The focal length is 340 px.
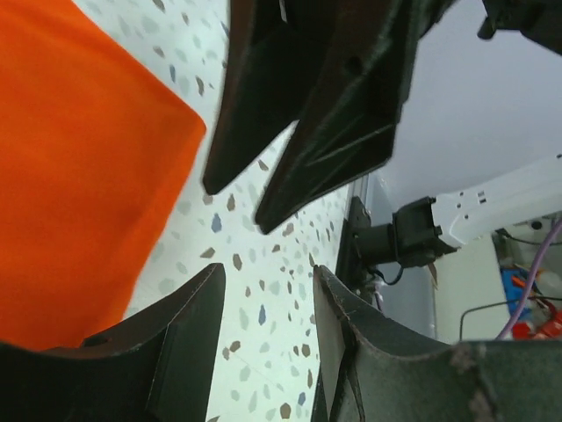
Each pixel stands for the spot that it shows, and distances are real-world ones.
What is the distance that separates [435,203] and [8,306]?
46.7cm

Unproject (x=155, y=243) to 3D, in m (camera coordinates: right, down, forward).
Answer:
(-0.092, 0.021, 0.240)

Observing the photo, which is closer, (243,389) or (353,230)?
(243,389)

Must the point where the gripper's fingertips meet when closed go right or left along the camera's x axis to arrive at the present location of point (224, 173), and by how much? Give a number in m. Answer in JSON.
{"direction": "left", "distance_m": 0.025}

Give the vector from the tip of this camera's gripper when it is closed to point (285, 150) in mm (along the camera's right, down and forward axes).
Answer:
(8, -52, 0)

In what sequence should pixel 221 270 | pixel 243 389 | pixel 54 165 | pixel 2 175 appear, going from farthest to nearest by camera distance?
pixel 243 389 > pixel 54 165 > pixel 2 175 > pixel 221 270

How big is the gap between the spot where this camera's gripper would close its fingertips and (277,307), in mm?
228

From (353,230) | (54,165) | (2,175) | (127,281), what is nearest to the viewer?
(2,175)

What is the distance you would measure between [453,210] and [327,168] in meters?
0.348

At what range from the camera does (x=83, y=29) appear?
21.8 cm

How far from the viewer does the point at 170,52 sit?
1.022 feet

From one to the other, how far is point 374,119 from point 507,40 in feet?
1.839

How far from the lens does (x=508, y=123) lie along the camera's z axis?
0.653 meters

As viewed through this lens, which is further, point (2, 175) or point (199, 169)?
point (199, 169)

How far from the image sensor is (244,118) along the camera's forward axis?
6.93 inches

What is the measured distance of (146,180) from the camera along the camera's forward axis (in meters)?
0.238

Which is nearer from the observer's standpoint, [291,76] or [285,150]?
[285,150]

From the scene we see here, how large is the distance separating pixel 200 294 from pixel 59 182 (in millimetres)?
141

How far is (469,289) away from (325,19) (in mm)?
3006

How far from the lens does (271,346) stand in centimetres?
34.0

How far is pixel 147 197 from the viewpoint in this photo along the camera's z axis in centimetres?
23.6

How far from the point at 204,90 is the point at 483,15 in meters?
0.483

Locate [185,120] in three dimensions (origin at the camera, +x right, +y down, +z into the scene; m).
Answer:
(-0.083, -0.076, 0.280)

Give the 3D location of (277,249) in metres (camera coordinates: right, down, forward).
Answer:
(-0.011, 0.040, 0.386)

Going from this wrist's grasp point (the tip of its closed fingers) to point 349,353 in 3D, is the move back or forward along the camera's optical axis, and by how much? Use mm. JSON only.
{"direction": "back", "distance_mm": 78}

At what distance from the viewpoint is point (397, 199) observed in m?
0.850

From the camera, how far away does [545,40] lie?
19.9 centimetres
